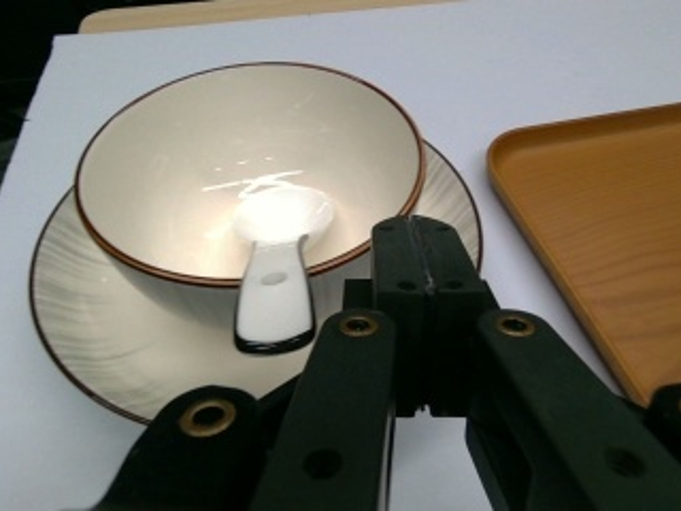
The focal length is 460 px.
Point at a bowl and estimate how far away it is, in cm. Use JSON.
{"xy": [247, 128], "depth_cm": 19.9}
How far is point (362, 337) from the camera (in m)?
0.072
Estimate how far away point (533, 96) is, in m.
0.318
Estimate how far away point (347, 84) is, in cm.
18.7
